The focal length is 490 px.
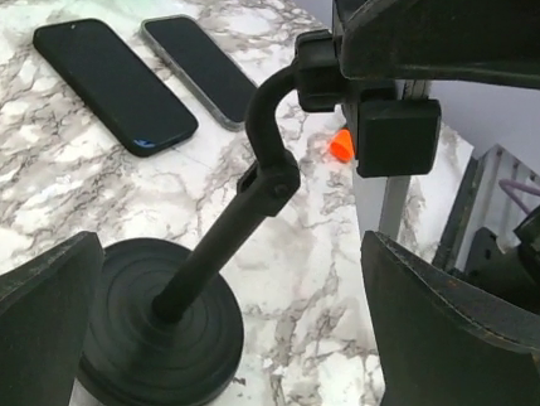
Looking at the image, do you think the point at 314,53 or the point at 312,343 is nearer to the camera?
the point at 314,53

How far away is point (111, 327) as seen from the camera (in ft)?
0.897

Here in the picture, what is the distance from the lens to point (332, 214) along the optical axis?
46.4 centimetres

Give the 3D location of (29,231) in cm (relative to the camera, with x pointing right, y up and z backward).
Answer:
(-15.3, -1.8, -30.9)

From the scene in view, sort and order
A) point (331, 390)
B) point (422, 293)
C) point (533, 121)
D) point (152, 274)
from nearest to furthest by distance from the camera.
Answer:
point (422, 293), point (152, 274), point (331, 390), point (533, 121)

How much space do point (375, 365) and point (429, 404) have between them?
303 millimetres

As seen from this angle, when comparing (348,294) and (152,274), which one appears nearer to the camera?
(152,274)

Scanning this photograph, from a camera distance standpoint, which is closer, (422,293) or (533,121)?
(422,293)

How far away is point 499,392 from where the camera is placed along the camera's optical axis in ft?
0.227

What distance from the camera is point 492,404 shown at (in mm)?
71

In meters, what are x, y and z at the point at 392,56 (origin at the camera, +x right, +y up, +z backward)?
(0.029, 0.035, -0.118)

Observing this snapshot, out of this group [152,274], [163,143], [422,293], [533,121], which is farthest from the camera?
[533,121]

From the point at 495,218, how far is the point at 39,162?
50.9cm

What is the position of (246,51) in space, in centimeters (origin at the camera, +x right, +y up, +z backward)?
(-2.8, 17.6, -56.4)

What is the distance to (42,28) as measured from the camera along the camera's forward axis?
40.7 centimetres

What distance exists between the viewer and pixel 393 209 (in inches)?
6.69

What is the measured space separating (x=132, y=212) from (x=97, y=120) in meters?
0.091

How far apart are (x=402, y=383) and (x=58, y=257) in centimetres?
8.6

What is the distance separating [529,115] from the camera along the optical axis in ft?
2.277

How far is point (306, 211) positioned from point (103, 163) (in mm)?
181

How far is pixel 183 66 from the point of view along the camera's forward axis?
0.473 metres

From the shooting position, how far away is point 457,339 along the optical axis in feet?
0.270

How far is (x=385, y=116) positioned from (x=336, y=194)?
34.9cm
